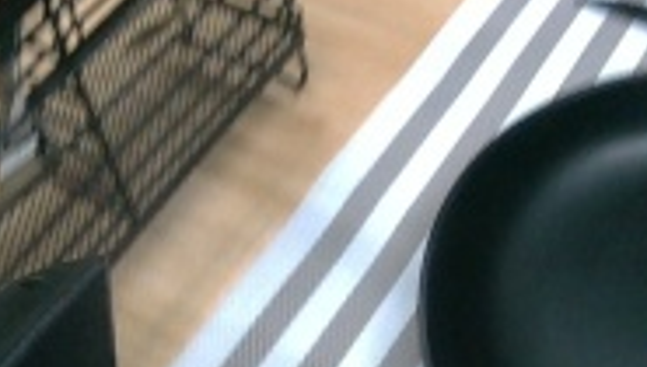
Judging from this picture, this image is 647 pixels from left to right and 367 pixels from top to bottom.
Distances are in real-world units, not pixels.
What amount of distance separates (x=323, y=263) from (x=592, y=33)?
16.4 centimetres

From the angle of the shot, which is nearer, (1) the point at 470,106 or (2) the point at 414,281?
(2) the point at 414,281

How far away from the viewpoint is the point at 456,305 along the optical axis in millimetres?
233

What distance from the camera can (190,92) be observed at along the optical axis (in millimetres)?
335

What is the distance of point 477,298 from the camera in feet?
0.785

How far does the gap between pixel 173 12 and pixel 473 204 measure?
0.582 ft

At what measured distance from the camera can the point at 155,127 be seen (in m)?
0.323

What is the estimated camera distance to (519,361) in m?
0.229

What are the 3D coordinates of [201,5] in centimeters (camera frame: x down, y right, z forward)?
(-7.3, -5.1, 32.4)

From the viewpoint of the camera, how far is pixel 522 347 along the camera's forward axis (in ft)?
0.764

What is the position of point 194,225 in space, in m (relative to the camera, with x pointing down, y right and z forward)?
(0.016, -0.049, 0.289)

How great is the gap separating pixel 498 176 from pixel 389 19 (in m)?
0.122

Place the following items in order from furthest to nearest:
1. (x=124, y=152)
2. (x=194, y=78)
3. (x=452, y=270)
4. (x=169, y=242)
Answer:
(x=194, y=78) → (x=124, y=152) → (x=169, y=242) → (x=452, y=270)

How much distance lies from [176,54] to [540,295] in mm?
194

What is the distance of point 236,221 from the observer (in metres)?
0.288

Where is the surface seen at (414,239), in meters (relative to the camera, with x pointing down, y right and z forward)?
(0.021, 0.033, 0.275)

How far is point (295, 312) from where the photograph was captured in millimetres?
260

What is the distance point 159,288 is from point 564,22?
0.691 ft

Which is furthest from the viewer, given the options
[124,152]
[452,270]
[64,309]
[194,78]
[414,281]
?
[194,78]

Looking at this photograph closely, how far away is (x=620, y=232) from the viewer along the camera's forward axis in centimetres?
25.9

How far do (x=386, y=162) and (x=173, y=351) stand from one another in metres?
0.110

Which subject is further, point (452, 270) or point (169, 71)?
point (169, 71)

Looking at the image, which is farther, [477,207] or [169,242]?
[169,242]
